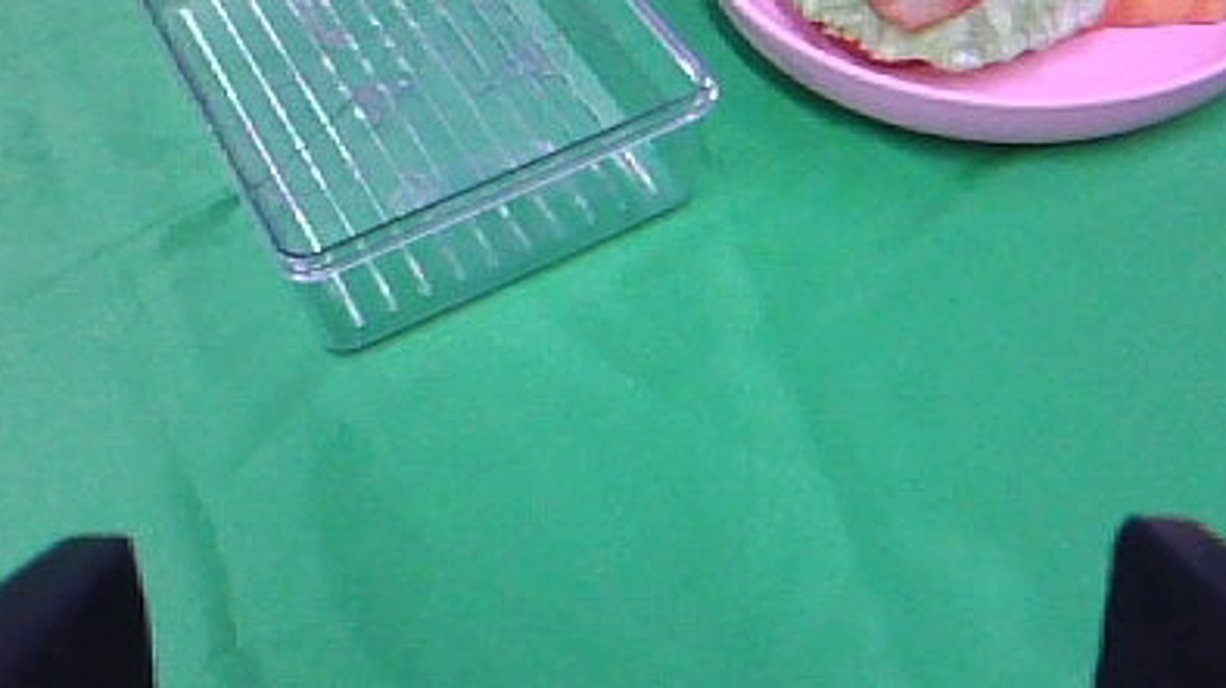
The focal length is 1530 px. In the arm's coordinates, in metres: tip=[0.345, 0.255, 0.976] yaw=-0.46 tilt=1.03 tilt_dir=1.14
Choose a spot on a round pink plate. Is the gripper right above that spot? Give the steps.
Round pink plate: pixel (1099, 82)
Going straight down, the gripper lands: below the image
Error right in the image ≈ 0.148 m
Error up in the image ≈ 0.291 m
Image right, in the arm's axes = (cos(yaw), sin(yaw)) = (cos(-0.46), sin(-0.46)) = (0.896, -0.444)
Image up, in the arm's axes = (-sin(yaw), cos(yaw)) = (0.444, 0.896)
Move = error right × image right + error up × image up = 0.148 × (0.896, -0.444) + 0.291 × (0.444, 0.896) = (0.262, 0.195) m
Goal = tip + move = (0.345, 0.255) + (0.262, 0.195) = (0.607, 0.450) m
Distance to move = √(0.262² + 0.195²) = 0.327 m
Lined up (within 0.02 m)? 0.327 ≥ 0.02, so no
